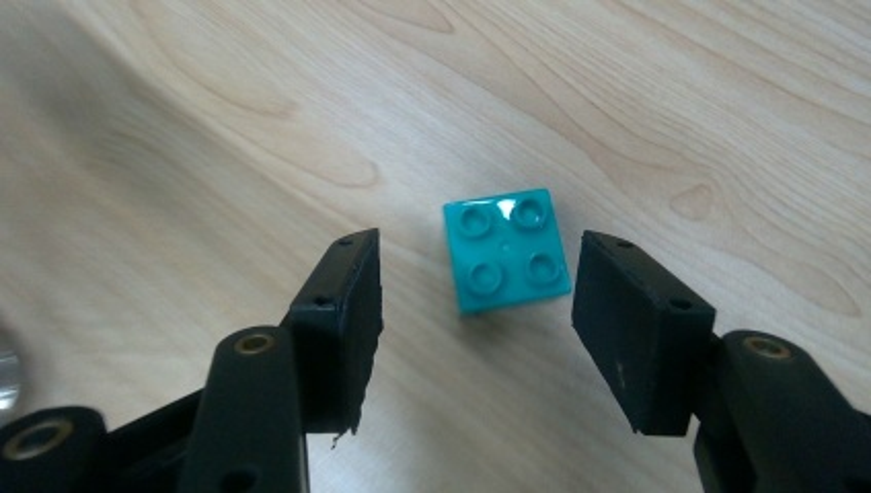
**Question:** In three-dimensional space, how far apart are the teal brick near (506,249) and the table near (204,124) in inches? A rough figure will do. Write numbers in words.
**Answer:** Five inches

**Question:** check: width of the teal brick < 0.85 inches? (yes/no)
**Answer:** No

